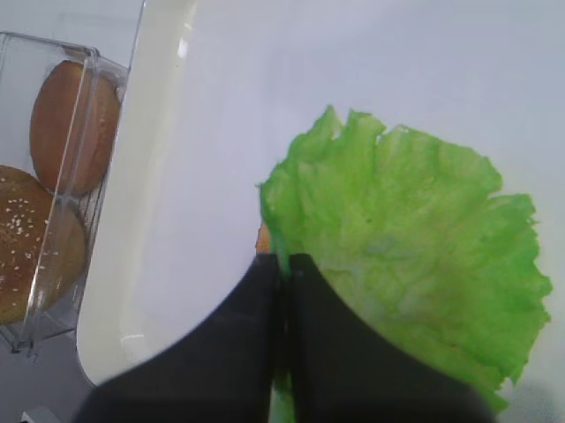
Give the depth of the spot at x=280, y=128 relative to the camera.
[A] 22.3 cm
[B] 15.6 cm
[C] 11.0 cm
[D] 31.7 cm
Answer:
A
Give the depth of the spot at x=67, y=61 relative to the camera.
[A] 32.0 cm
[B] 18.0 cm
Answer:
A
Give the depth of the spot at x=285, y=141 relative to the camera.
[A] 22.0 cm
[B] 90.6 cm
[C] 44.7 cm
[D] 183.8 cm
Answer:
A
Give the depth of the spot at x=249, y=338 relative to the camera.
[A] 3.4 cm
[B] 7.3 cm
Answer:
B
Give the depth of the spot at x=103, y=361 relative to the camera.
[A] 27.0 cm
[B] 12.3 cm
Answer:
A
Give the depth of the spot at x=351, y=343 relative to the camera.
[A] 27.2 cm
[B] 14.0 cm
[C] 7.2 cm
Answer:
C
